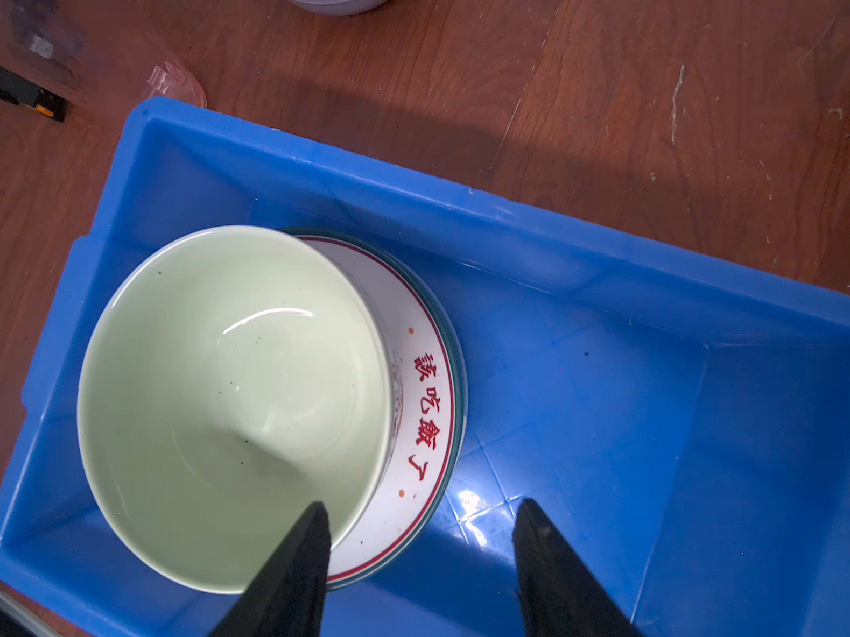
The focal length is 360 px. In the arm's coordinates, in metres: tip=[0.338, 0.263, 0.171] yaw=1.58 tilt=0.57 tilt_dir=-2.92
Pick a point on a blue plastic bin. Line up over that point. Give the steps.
Blue plastic bin: at (688, 391)
Spot straight below the gripper: (444, 428)
Offset right in the picture ≈ 0.151 m
Offset up in the picture ≈ 0.017 m
Picture right, in the arm's axes = (cos(yaw), sin(yaw)) = (cos(1.58), sin(1.58)) = (-0.009, 1.000)
Picture up, in the arm's axes = (-sin(yaw), cos(yaw)) = (-1.000, -0.009)
Move = offset right · picture right + offset up · picture up = 0.151 · (-0.009, 1.000) + 0.017 · (-1.000, -0.009) = (-0.018, 0.151) m
Goal = tip + move = (0.338, 0.263) + (-0.018, 0.151) = (0.320, 0.414) m
Length of the move = √((-0.018)² + 0.151²) = 0.152 m
Lined up already (within 0.02 m)? 0.152 ≥ 0.02, so no
